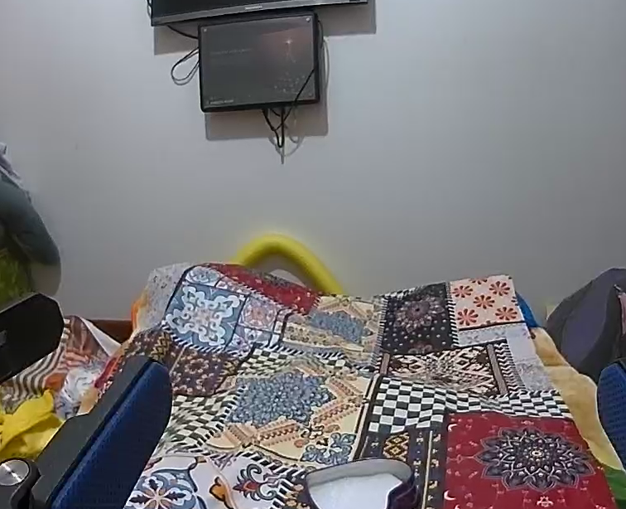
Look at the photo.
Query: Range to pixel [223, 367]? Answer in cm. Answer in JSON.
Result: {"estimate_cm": 79.4}
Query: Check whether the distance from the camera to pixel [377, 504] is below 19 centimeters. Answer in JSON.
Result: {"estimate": false}
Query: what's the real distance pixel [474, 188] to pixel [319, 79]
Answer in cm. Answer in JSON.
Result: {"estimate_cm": 60.8}
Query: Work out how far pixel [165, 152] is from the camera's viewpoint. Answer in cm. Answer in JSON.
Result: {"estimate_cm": 169.1}
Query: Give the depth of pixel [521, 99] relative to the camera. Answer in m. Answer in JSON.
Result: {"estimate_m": 1.500}
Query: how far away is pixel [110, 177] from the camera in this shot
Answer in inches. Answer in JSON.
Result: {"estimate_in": 68.4}
